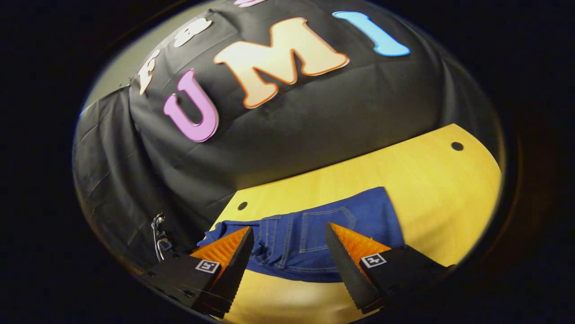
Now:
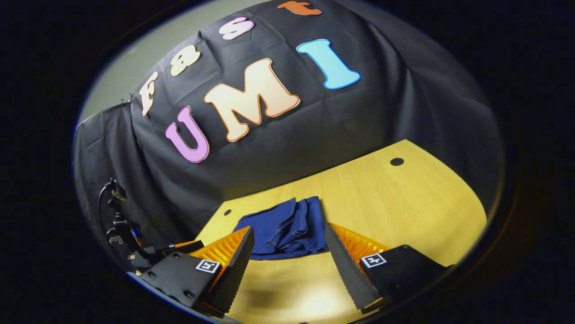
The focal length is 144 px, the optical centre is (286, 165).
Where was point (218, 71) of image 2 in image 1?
[235, 32]
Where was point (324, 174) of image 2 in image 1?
[374, 156]
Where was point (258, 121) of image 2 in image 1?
[291, 80]
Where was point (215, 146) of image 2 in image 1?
[227, 116]
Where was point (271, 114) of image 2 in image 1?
[310, 72]
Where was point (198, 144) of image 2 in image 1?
[204, 116]
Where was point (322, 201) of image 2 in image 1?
[387, 191]
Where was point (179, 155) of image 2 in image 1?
[180, 134]
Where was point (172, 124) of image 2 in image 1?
[172, 96]
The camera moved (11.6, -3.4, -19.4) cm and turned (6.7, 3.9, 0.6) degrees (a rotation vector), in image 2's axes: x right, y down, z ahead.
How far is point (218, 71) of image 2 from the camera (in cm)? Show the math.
Same point in image 1: (235, 32)
Lens distortion: too large to triangulate
Depth ≈ 51.5 cm
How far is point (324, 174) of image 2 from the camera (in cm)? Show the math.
Same point in image 1: (374, 156)
Lens distortion: too large to triangulate
Depth ≈ 69.4 cm
